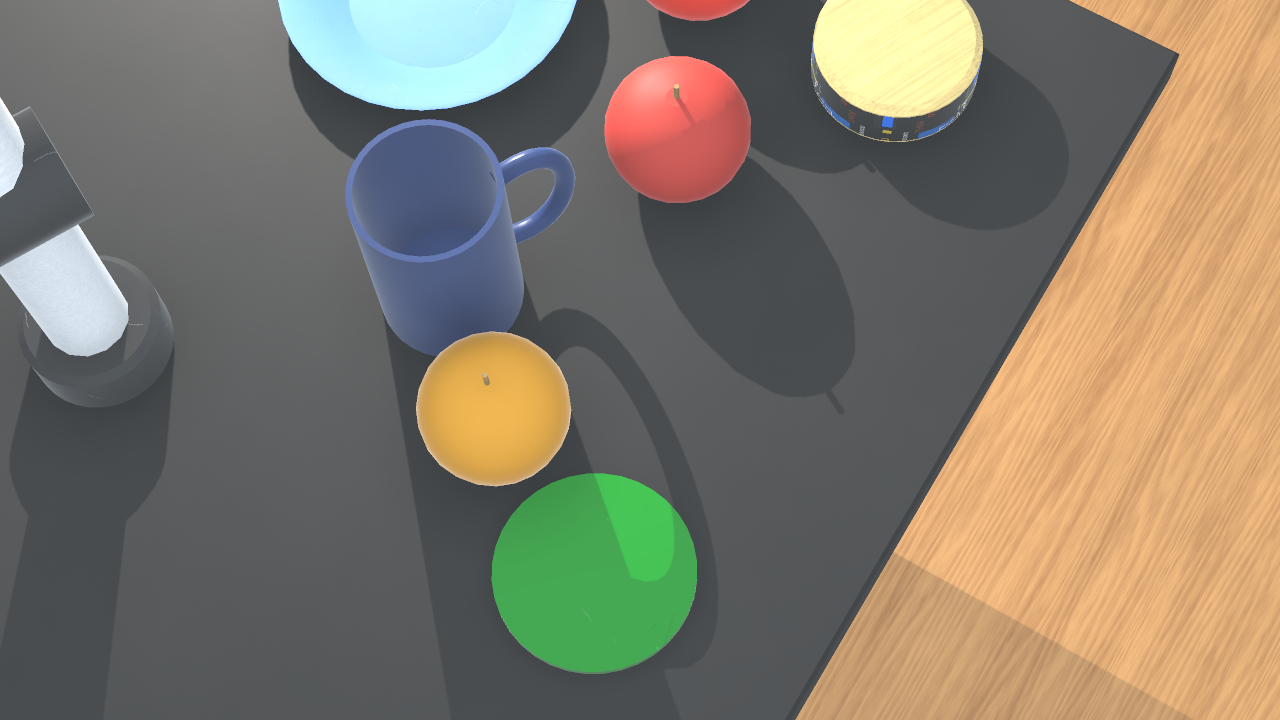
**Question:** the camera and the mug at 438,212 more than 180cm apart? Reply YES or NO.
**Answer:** NO

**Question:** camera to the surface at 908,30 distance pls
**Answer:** 107.5cm

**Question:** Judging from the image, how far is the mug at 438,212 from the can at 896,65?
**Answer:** 23.9cm

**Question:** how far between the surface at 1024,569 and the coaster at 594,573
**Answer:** 74.5cm

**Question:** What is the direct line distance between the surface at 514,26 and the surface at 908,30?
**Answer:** 20.4cm

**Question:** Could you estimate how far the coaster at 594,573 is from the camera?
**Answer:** 100.7cm

